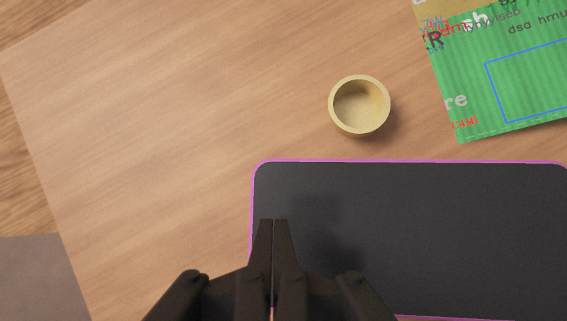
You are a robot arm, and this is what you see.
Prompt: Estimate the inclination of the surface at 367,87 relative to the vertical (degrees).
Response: 4

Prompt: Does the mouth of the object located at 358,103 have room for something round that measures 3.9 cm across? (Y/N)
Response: N

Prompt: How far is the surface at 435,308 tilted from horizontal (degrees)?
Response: 0

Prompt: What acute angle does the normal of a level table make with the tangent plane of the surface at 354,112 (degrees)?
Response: 90

